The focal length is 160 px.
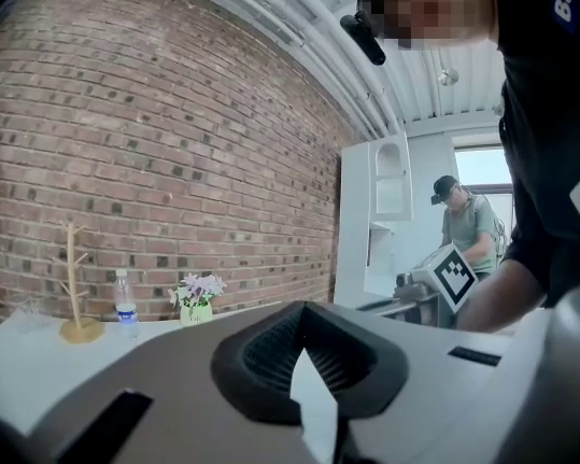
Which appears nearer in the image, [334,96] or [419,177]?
[334,96]

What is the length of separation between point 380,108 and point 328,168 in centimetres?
118.2

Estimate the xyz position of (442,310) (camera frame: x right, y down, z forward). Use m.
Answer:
(0.172, 0.093, 0.132)

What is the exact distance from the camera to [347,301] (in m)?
1.147

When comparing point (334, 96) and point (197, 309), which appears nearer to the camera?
point (197, 309)

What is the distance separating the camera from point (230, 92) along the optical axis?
2.142 ft

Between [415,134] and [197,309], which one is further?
[415,134]

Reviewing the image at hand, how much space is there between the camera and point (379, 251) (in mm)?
1615

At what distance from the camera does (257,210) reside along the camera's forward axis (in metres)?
0.822

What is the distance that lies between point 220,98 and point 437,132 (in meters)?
2.686

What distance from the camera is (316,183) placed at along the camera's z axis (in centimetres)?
114.9

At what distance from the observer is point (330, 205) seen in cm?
128.9

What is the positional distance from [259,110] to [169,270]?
0.913 m

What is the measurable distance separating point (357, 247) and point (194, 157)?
112.8cm

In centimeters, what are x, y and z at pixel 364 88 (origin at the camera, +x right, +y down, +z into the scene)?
(69.5, -138.3, 114.8)

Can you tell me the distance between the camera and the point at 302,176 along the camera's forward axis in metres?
1.046

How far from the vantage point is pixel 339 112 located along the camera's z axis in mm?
1395

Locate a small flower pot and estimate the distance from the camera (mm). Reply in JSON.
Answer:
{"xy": [198, 297], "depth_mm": 525}
